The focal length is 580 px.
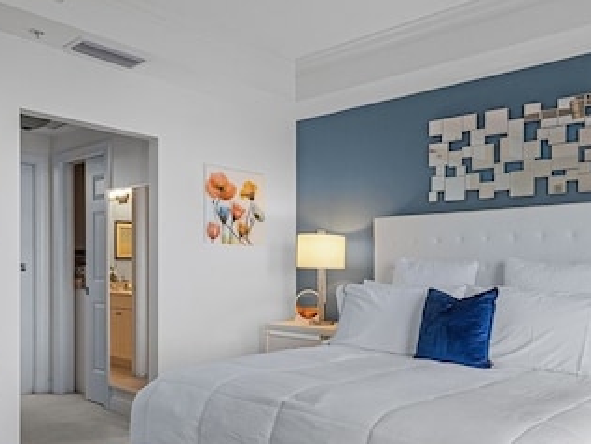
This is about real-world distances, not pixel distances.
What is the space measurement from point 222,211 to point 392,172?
1.40 m

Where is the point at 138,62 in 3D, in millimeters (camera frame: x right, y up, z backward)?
(-1021, 1041, -4180)

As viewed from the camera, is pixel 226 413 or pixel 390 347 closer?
pixel 226 413

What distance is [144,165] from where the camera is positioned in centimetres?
510

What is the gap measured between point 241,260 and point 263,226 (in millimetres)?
388

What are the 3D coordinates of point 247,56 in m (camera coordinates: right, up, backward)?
(-0.35, 1.25, -4.73)

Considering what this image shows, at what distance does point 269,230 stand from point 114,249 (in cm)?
169

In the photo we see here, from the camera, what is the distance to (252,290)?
16.3 ft

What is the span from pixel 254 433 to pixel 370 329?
4.78 ft

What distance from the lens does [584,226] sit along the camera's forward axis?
339cm

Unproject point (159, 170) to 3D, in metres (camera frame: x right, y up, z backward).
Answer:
(-0.97, 0.35, -4.44)

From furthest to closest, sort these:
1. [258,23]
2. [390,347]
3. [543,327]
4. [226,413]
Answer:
1. [258,23]
2. [390,347]
3. [543,327]
4. [226,413]

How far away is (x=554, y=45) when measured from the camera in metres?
3.63

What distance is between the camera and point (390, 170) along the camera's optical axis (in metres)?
4.69

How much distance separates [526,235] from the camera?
144 inches

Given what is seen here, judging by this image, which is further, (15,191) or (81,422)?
(81,422)

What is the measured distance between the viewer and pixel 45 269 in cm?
594

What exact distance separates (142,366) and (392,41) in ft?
11.5

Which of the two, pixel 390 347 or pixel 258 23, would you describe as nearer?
pixel 390 347

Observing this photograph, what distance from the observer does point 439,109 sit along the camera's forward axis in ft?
14.5

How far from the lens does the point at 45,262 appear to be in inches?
234

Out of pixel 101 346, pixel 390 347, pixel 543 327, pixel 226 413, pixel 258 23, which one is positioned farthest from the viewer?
pixel 101 346

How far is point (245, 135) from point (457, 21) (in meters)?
1.94
